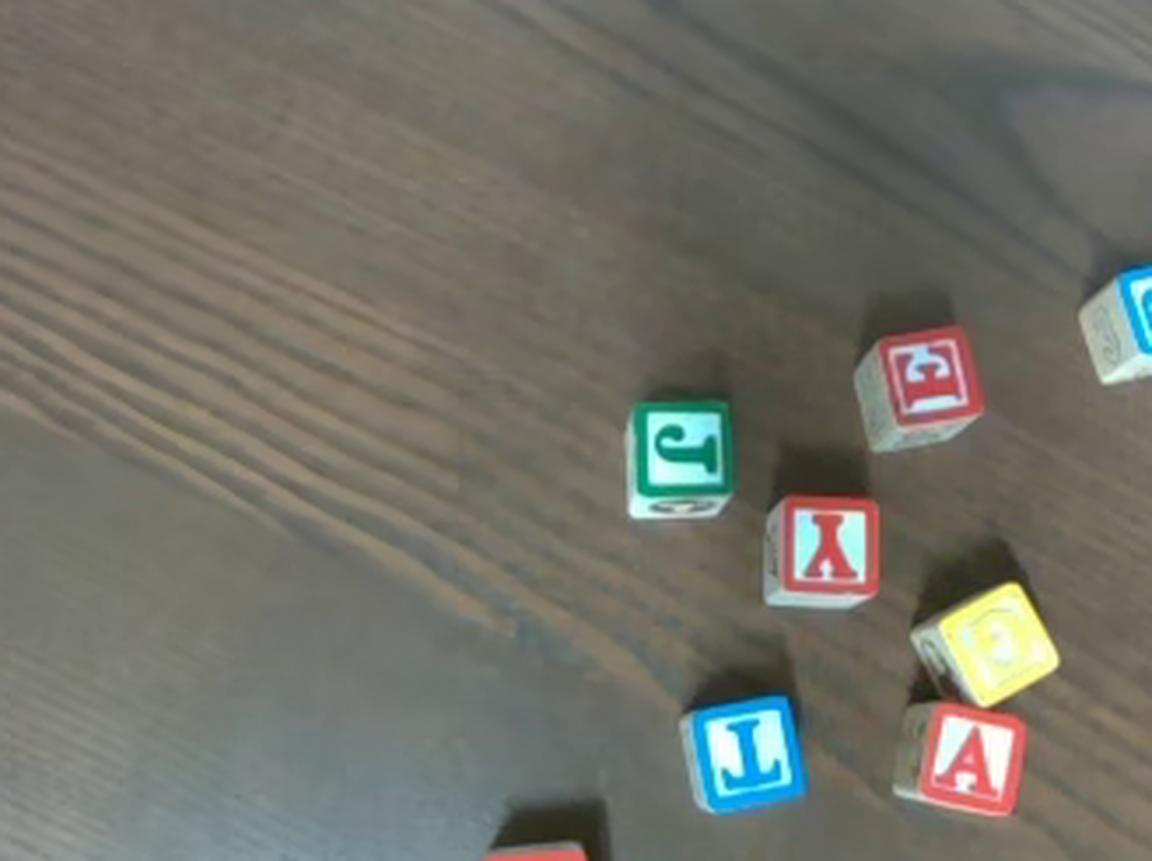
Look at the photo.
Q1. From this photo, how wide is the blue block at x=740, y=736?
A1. 32 mm

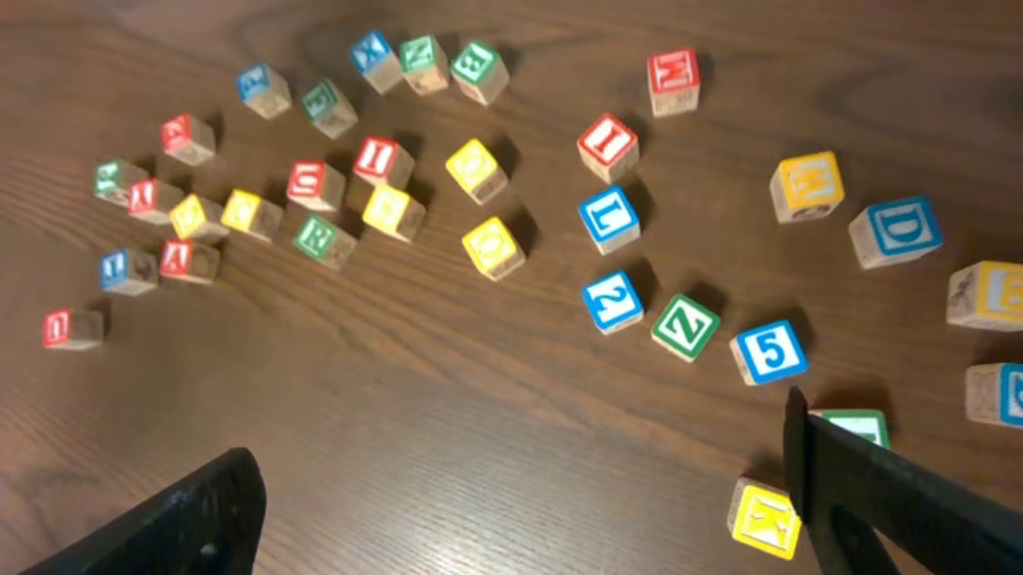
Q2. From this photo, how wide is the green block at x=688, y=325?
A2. 29 mm

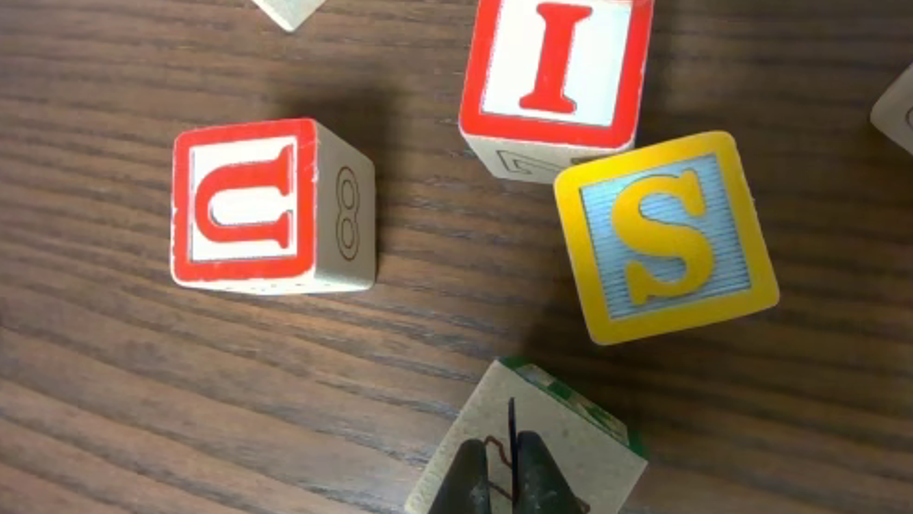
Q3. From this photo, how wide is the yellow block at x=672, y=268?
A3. 30 mm

